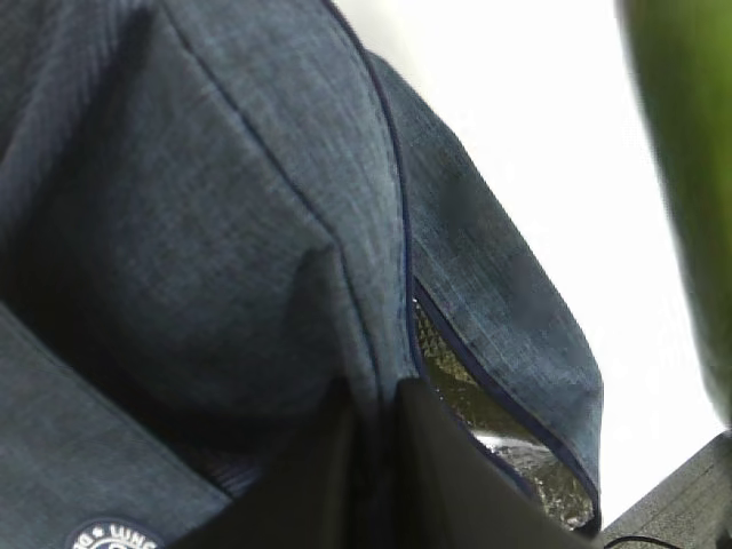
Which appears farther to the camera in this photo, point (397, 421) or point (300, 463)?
point (397, 421)

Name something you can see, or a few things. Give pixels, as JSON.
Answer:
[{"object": "navy fabric", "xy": [230, 206]}]

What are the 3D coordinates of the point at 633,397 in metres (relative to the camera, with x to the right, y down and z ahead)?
(0.186, 0.099, 0.395)

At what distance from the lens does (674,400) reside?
0.410m

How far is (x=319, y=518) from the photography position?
2.66 inches

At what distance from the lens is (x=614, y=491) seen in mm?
376

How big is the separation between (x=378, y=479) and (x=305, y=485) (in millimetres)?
23

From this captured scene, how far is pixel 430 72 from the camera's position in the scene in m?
0.236

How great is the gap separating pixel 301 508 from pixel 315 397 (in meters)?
0.052

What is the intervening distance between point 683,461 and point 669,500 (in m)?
1.395

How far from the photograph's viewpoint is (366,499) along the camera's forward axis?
0.095 meters

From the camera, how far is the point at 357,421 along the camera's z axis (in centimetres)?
9.9

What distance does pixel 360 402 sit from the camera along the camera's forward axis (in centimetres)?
9.9

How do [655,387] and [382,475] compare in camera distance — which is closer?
[382,475]

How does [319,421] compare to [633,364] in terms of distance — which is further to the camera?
[633,364]

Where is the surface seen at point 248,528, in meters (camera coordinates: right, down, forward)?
(-0.013, 0.031, 0.065)

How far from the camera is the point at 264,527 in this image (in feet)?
0.213

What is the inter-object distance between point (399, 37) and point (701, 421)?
365 millimetres
